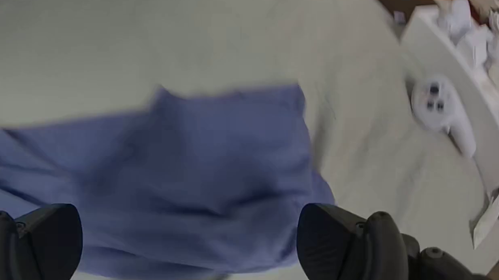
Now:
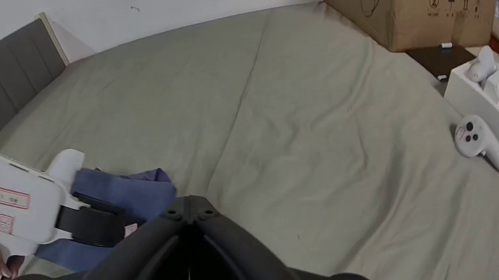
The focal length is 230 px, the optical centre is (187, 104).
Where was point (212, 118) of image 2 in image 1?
[90, 52]
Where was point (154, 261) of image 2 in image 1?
on the gripper
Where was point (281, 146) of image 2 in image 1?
[162, 88]
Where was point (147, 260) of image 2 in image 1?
on the gripper
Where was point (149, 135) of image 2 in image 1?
[25, 80]
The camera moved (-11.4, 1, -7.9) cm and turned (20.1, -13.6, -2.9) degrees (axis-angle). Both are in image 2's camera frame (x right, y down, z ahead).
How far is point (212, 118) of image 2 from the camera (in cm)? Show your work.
Match in image 1: (90, 52)
Lens distortion: too large to triangulate
Depth ≈ 44.4 cm
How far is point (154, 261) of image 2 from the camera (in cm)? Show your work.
Match in image 1: it moves with the camera, so can't triangulate
Depth ≈ 6.3 cm
